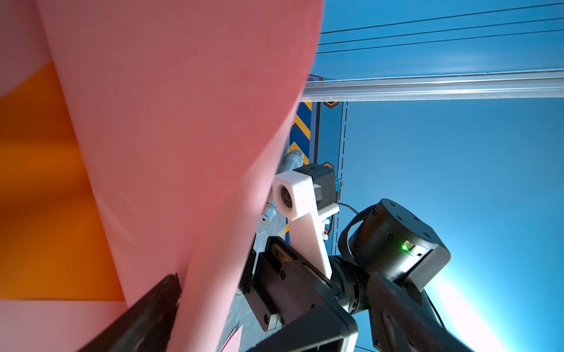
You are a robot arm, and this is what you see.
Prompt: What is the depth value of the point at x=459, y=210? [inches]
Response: 20.5 in.

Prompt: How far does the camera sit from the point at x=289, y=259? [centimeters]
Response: 18.6 cm.

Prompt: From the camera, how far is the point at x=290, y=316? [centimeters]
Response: 16.9 cm.

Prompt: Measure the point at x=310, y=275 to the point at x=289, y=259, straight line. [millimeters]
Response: 27 mm.

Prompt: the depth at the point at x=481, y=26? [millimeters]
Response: 273 mm.

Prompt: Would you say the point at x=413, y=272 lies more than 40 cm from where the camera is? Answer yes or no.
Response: No.

